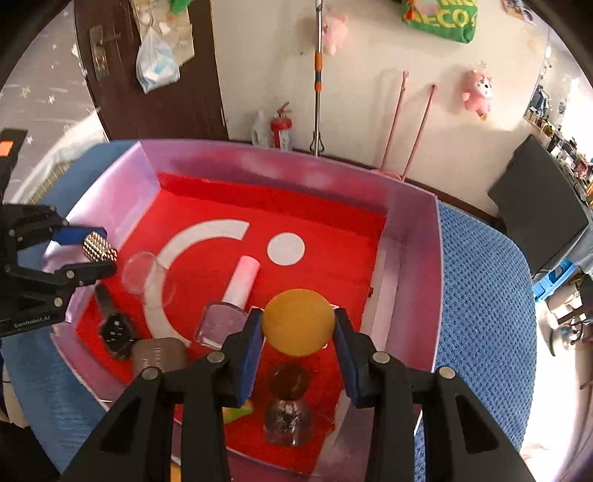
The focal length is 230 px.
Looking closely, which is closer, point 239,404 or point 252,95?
point 239,404

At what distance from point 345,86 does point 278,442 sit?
51.14 inches

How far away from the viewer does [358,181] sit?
0.547 ft

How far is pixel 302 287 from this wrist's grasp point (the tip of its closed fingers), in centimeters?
5.4

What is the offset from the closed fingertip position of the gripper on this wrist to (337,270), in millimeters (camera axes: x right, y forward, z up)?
(32, 57, 26)

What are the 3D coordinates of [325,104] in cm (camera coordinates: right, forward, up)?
(15.6, 103.8, 83.8)

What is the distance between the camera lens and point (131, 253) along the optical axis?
19.8 centimetres

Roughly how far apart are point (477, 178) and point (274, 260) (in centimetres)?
145.6

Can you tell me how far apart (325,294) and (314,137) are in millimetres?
1113

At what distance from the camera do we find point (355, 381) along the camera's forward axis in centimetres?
7.1

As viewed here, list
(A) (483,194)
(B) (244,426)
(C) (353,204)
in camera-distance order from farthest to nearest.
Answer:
(A) (483,194) → (C) (353,204) → (B) (244,426)

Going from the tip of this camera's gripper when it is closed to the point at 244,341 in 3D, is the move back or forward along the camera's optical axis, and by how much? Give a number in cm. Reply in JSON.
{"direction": "back", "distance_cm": 3.8}

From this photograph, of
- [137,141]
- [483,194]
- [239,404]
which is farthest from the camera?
[483,194]

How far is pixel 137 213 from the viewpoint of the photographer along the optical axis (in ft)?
0.741

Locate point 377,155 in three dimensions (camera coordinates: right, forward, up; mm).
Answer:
(481, 1200, 608)

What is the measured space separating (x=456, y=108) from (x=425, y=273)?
1205 mm

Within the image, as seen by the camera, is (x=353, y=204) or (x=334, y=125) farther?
(x=334, y=125)

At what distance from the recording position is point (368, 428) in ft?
0.409

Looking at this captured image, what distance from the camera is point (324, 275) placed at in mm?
185

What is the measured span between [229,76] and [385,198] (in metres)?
1.429

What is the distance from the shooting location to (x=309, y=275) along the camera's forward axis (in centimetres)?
18.6

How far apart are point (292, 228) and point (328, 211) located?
0.036 metres

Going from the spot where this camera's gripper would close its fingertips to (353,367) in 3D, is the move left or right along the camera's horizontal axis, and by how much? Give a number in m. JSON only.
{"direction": "right", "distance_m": 0.020}

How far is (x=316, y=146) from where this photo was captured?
3.635 feet

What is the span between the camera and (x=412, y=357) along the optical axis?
0.110m

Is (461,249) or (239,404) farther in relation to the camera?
(461,249)

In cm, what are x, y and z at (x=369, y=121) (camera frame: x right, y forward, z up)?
(39.2, 103.3, 73.9)
